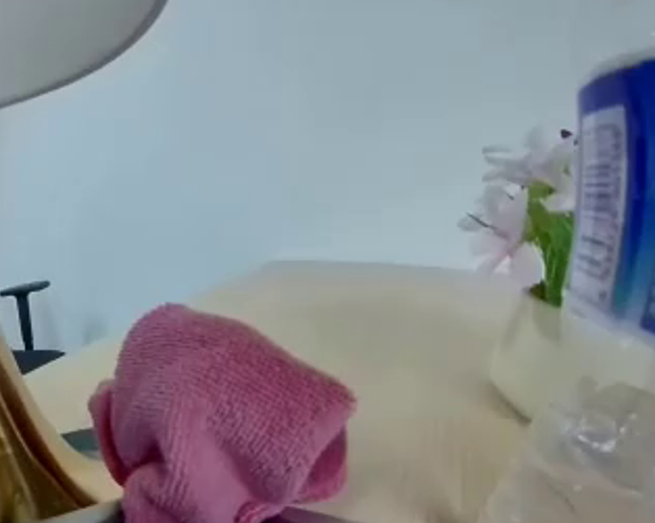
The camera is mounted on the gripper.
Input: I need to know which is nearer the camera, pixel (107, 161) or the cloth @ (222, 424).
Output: cloth @ (222, 424)
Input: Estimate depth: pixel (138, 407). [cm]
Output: 6.3
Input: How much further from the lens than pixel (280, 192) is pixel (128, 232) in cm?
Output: 13.7
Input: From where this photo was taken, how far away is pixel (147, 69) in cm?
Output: 82.0
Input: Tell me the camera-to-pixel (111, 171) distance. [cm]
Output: 90.7
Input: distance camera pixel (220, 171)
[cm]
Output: 81.7
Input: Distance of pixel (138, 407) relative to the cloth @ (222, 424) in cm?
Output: 2.3
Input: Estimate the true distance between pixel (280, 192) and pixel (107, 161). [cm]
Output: 64.1
